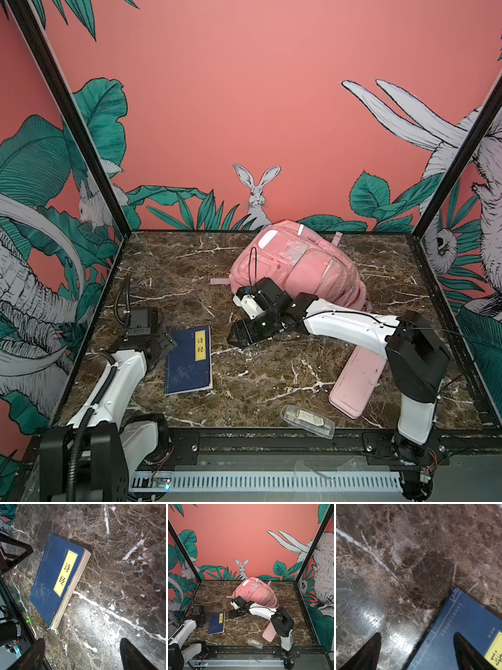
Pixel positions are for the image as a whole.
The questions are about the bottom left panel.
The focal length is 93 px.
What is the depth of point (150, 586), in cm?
14.1
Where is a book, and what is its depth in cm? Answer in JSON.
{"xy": [55, 578], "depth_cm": 21.9}
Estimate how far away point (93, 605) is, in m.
0.188
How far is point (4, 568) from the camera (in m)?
0.156
